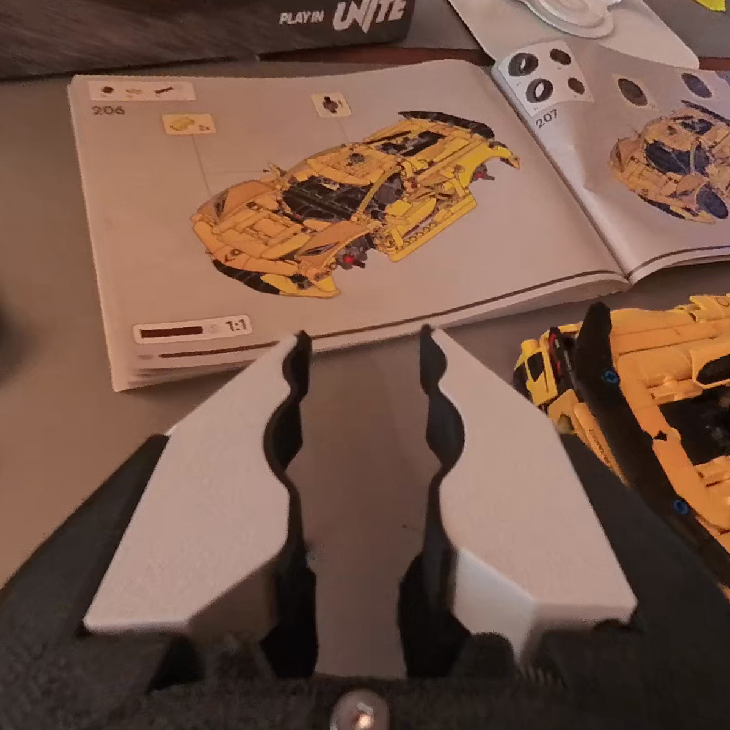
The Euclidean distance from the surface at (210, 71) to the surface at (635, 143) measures 28.2 centimetres.
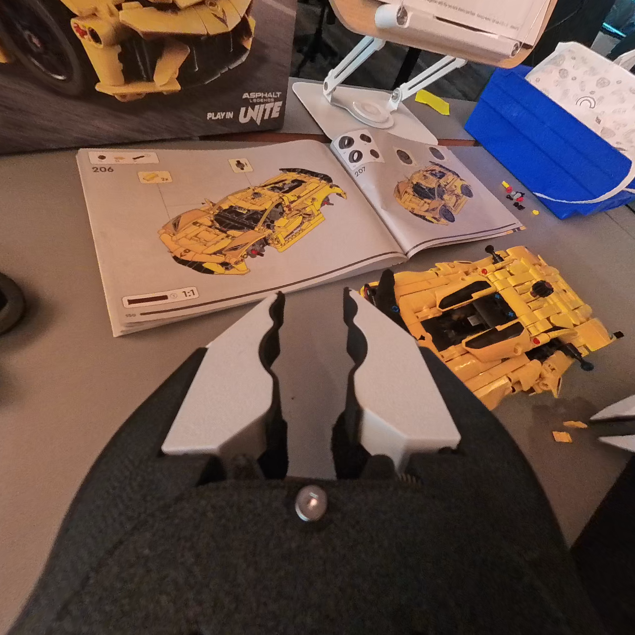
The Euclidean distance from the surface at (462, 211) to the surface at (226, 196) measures 31.0 centimetres.
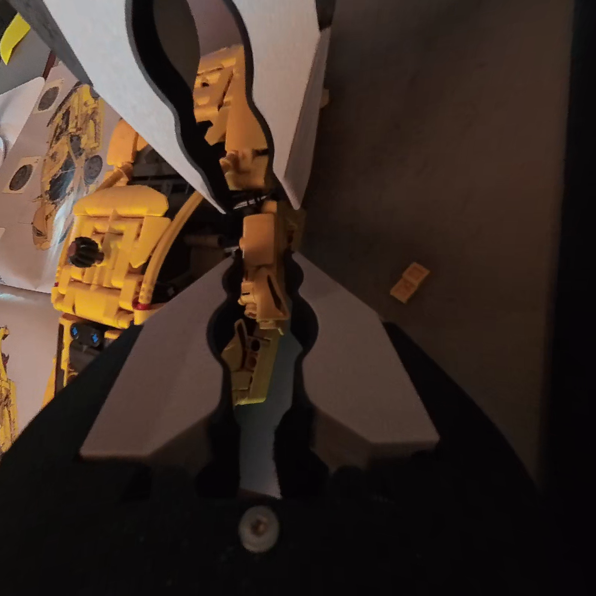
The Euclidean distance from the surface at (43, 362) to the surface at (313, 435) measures 24.9 centimetres.
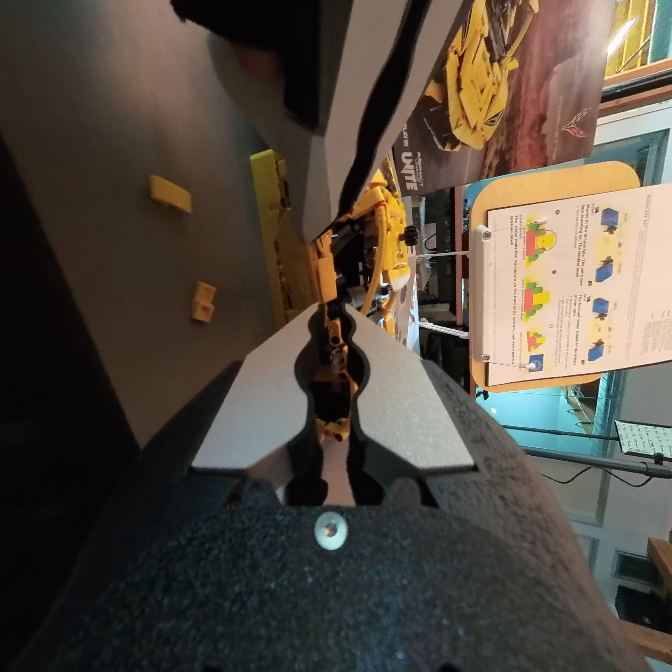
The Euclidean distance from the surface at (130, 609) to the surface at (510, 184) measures 52.7 centimetres.
